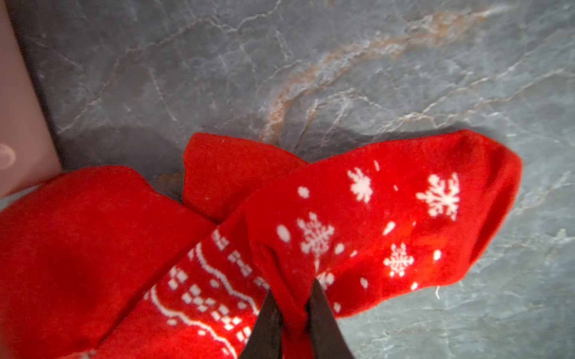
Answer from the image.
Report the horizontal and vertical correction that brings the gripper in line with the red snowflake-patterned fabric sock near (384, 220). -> Move 1.6 inches to the right and 1.3 inches up.
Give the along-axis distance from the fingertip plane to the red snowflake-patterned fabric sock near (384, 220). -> The red snowflake-patterned fabric sock near (384, 220): 0.3 inches.
